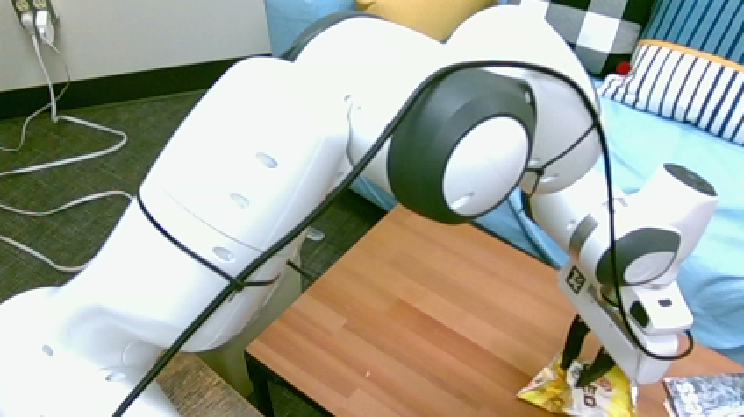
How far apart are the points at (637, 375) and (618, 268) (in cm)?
18.1
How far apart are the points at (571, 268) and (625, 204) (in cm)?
22.3
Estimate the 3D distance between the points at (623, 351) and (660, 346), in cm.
5.6
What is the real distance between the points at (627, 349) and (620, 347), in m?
0.012
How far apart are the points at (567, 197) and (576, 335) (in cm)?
26.9
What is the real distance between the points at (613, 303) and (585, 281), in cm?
7.4
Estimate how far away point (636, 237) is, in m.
0.728
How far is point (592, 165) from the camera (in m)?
0.584
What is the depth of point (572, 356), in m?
0.984
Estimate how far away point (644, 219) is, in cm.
73.9
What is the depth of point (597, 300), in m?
0.912
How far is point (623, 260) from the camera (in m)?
0.734
